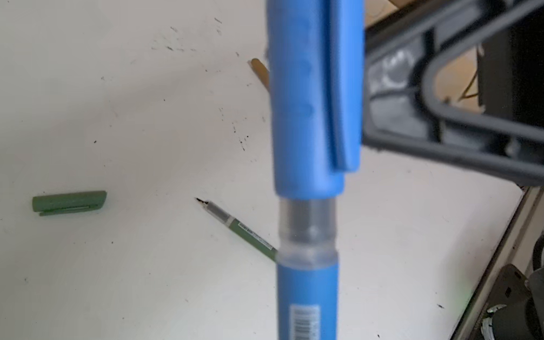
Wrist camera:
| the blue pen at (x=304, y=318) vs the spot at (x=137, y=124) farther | the spot at (x=137, y=124) |
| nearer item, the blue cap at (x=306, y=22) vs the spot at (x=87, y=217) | the blue cap at (x=306, y=22) |
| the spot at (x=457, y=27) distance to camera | 2.5 inches |
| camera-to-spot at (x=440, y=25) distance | 2.4 inches |
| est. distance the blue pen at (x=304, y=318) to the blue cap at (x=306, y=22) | 1.8 inches |
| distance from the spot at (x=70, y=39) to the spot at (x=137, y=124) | 5.5 inches |
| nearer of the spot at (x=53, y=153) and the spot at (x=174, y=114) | the spot at (x=53, y=153) |
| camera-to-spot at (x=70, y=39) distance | 18.4 inches |
